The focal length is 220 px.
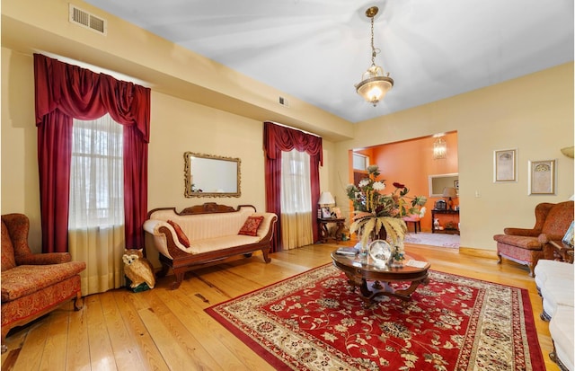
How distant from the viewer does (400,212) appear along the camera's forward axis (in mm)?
2340

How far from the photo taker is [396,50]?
3.04 metres

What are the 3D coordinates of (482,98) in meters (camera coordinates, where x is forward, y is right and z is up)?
(4.09, 3.55, 1.58)

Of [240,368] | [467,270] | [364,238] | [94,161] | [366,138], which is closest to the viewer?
[240,368]

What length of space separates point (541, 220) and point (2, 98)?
691 cm

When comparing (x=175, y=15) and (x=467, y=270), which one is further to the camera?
(x=467, y=270)

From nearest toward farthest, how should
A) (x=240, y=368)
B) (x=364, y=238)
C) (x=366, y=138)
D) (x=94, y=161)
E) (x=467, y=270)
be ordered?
(x=240, y=368) < (x=364, y=238) < (x=94, y=161) < (x=467, y=270) < (x=366, y=138)

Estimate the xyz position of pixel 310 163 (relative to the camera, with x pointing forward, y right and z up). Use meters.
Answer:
(5.54, 0.56, 0.55)

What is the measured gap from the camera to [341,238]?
5.55m

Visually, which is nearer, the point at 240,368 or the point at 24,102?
the point at 240,368

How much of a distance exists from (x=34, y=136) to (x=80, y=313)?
1.94 meters

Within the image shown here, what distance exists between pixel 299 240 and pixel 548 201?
165 inches

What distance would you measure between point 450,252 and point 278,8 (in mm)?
4901

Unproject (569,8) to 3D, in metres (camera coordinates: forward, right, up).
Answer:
(2.34, 2.93, 1.84)

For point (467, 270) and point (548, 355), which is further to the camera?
point (467, 270)

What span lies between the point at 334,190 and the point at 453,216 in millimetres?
3635

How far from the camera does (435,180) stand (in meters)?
7.02

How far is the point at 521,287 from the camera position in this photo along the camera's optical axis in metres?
2.63

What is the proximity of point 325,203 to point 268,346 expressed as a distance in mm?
4003

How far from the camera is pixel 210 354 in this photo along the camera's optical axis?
1.64 m

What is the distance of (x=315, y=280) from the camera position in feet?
9.78

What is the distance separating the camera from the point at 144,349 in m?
1.69

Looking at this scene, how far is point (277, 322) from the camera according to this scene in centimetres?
203
